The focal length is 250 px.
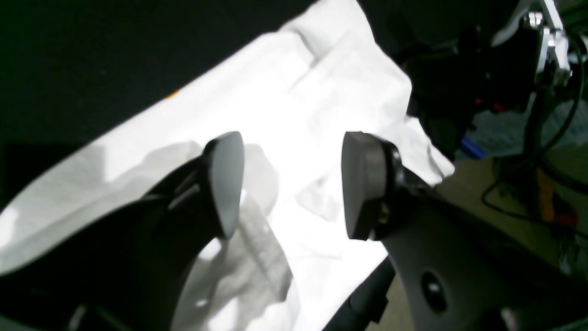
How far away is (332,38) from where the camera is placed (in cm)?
22.7

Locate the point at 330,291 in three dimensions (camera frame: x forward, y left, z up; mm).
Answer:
(193, -24, -96)

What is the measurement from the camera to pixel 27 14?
136mm

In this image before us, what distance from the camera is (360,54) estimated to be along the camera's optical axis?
22.9cm

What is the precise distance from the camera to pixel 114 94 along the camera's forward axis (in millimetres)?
152

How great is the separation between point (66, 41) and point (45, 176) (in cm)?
8.0

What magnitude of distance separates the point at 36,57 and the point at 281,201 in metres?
0.169

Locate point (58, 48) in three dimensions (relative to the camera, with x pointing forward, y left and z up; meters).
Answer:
(0.141, 0.139, 0.069)

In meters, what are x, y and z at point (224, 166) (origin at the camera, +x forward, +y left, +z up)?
(0.091, 0.027, 0.001)

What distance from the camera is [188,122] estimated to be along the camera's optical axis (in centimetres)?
16.9

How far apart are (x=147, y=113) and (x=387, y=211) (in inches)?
6.14

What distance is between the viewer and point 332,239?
196 millimetres

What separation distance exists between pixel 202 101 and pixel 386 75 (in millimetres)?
165

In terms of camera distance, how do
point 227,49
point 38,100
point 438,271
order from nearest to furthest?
point 438,271
point 38,100
point 227,49

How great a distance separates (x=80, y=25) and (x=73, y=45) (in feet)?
0.045

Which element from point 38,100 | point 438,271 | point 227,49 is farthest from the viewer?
point 227,49

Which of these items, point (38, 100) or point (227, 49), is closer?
point (38, 100)

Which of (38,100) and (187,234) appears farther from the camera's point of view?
(38,100)

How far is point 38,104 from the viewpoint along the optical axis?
135 millimetres

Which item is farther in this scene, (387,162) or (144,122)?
(144,122)

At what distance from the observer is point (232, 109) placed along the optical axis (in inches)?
7.23

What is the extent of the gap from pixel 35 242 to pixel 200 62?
0.142m

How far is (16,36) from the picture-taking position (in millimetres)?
133
